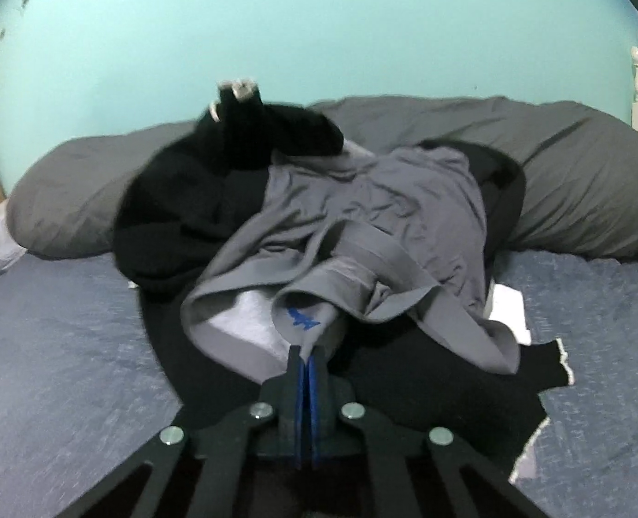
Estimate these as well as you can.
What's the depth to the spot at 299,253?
Approximately 19.4cm.
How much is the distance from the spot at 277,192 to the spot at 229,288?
Approximately 9.6cm.
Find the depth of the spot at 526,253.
Approximately 33.9cm.
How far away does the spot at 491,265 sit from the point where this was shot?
Approximately 26.3cm.
